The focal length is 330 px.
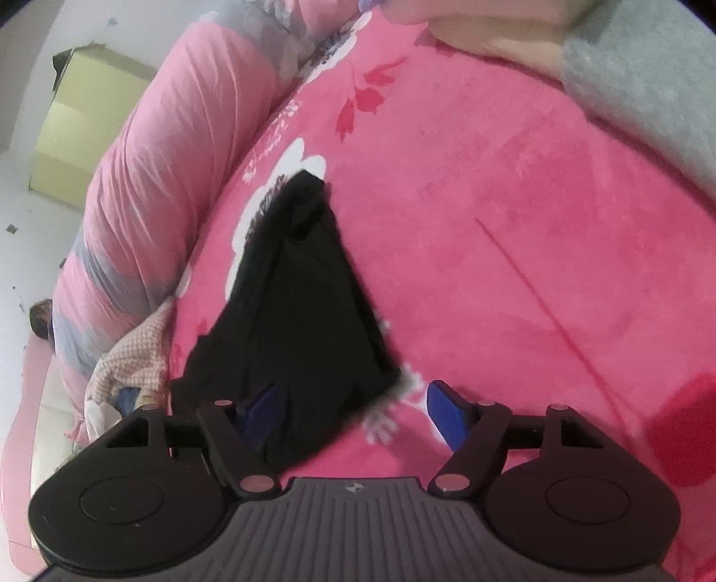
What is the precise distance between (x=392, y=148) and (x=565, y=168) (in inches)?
6.81

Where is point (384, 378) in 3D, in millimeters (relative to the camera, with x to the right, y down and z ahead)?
(17, 43, 200)

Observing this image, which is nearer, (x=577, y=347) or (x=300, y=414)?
(x=577, y=347)

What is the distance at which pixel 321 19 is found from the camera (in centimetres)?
50.0

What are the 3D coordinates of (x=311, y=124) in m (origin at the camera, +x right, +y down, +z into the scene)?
(-0.068, -0.277, 0.452)

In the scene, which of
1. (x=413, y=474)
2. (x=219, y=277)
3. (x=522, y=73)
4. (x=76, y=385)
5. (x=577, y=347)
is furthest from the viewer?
(x=76, y=385)

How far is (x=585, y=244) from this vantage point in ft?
0.44

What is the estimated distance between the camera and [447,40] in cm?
25.1

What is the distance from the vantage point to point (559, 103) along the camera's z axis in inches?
6.39

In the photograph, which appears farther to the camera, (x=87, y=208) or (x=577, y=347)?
(x=87, y=208)

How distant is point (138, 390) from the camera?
59.8 cm

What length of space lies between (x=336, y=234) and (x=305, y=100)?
0.37 metres

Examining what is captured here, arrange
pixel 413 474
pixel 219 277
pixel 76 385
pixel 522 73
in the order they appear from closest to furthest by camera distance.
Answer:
1. pixel 413 474
2. pixel 522 73
3. pixel 219 277
4. pixel 76 385

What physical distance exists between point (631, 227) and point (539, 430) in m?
0.11

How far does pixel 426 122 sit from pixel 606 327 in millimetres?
230

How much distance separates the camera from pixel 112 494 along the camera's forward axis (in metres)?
0.04

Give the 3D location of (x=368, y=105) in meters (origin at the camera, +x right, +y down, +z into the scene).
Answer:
(0.015, -0.240, 0.348)

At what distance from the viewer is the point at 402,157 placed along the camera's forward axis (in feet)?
0.88

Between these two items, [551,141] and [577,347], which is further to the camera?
[551,141]

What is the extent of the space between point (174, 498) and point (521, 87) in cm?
29.3

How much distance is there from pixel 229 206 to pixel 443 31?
498mm

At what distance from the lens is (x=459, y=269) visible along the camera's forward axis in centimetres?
18.9

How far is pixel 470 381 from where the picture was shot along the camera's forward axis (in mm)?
160
